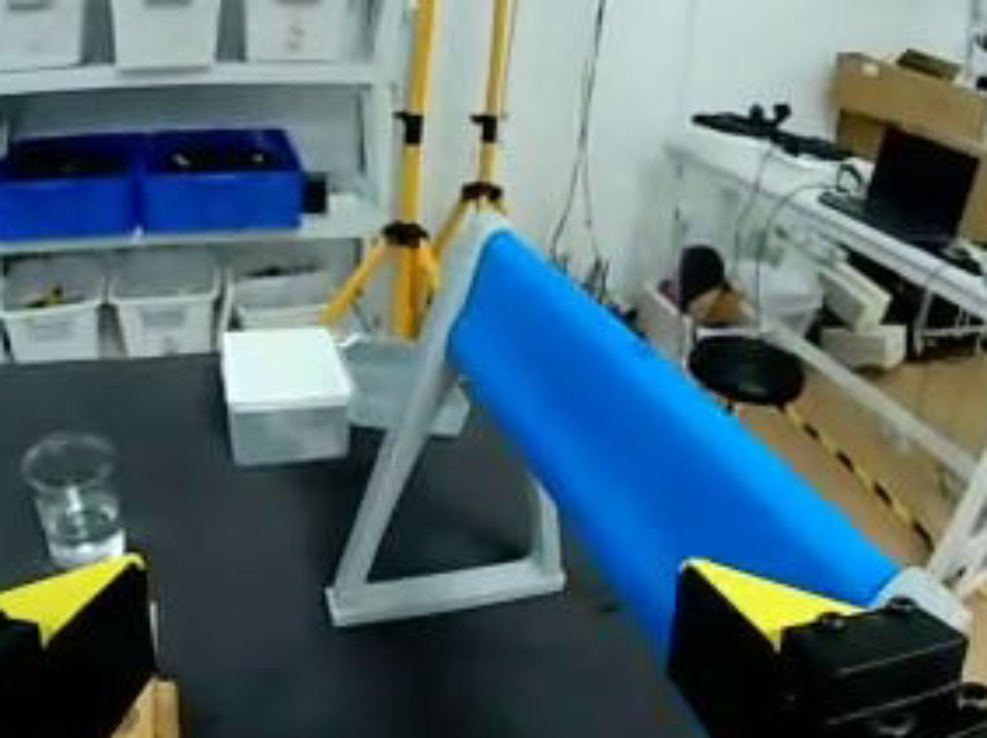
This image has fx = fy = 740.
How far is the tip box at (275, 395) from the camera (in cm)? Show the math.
Actual size ≈ 11.0 cm
Endpoints: (224, 401), (356, 388)
Size in the image = √((356 - 224)² + (401 - 388)²) = 133 px
Distance from the camera = focal length × actual size / size in the image = 740 × 11.0 / 133 = 61.2 cm
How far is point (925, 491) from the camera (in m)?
1.832
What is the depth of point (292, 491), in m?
0.582
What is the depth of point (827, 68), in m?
2.801
